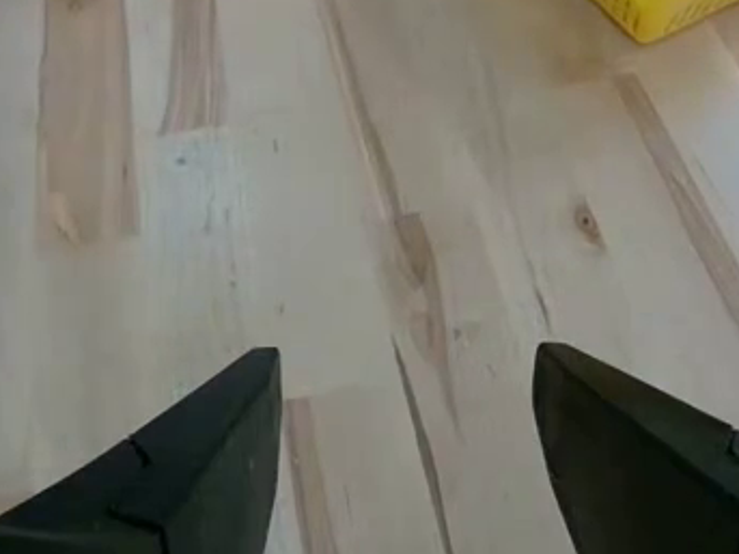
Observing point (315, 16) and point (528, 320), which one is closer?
point (528, 320)

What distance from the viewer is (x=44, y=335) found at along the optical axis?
26.1 centimetres

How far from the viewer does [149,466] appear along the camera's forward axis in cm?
6.8

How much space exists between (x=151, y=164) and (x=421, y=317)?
0.133m

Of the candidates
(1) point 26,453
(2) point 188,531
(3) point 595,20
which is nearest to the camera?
(2) point 188,531

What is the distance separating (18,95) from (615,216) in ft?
0.878

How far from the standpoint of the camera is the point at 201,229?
279 millimetres

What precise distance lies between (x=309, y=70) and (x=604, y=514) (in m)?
0.263

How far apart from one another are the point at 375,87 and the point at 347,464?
0.542 feet

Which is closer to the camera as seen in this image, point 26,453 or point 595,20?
point 26,453

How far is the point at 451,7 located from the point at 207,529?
0.307 metres

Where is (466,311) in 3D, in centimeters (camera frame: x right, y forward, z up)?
(3.5, 25.9, -1.2)

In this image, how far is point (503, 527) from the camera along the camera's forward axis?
22.3 centimetres

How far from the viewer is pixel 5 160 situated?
0.984 feet

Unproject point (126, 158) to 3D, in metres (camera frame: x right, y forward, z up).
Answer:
(-0.105, 0.298, 0.051)

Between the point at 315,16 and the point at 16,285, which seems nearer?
the point at 16,285

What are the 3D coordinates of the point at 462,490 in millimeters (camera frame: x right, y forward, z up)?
(30, 229, -69)

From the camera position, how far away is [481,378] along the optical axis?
246mm

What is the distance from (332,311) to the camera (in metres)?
0.261

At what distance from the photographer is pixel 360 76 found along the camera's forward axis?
12.37 inches

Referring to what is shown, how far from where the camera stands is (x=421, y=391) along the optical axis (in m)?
0.245

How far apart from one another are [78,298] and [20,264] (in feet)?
0.103

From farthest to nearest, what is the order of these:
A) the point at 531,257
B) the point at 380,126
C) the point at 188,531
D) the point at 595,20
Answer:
the point at 595,20 → the point at 380,126 → the point at 531,257 → the point at 188,531
